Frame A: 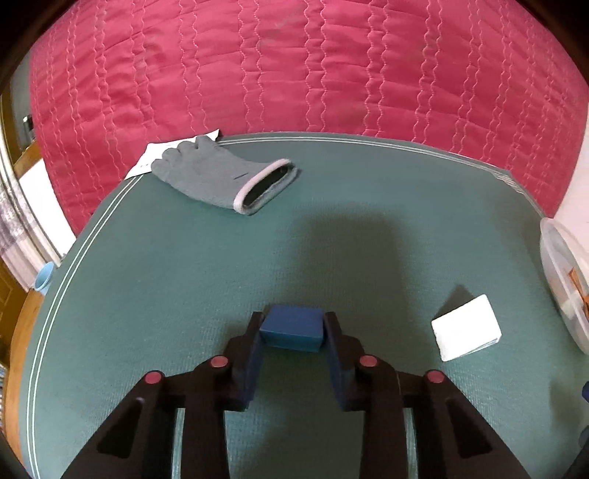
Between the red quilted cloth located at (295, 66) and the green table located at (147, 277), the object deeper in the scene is the red quilted cloth.
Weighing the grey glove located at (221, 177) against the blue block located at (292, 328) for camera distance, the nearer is the blue block.
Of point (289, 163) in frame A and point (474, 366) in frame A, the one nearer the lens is point (474, 366) in frame A.
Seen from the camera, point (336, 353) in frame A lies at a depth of 83 mm.
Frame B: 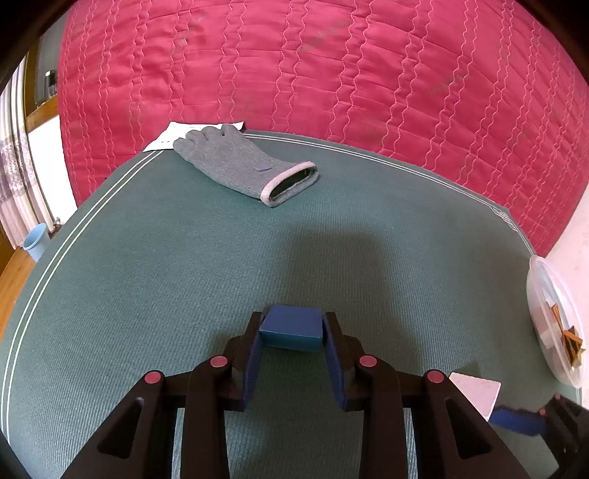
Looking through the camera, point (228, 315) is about 131 mm away.
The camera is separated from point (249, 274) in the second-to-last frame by 154 mm.
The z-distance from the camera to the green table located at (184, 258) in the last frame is 153 mm.
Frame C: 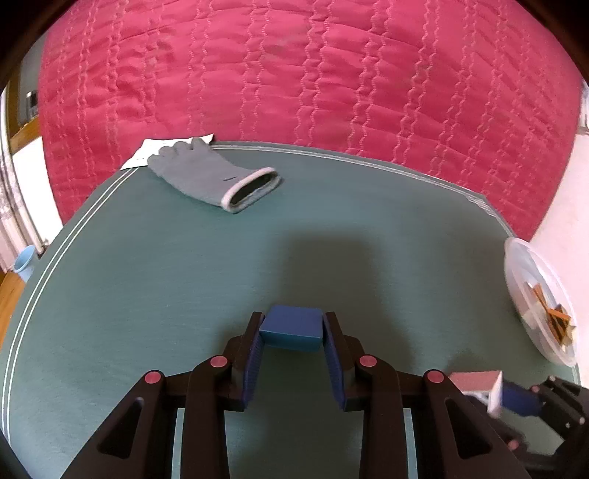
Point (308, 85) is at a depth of 299 mm.
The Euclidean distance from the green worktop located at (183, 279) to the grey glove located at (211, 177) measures 130 mm.
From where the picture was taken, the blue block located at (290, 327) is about 108 mm away.
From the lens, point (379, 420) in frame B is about 49 mm away.
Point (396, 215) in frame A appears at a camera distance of 196 mm.
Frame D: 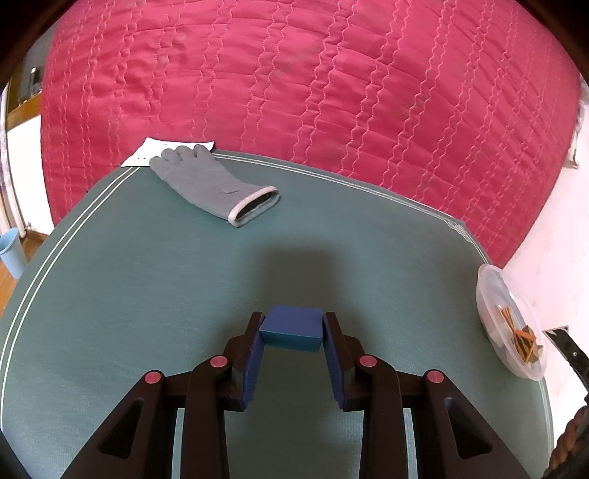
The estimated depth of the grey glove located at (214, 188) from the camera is 244 mm.
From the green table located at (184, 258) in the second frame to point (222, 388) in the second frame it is 112 mm.
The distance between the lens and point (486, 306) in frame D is 210 mm.
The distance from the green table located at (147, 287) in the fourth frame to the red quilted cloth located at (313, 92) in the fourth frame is 383 mm.
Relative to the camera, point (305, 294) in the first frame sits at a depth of 144 mm.
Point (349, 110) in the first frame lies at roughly 308 mm from the camera.
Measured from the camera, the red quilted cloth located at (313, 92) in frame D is 317 mm away.
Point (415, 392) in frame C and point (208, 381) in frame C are 74 mm apart.
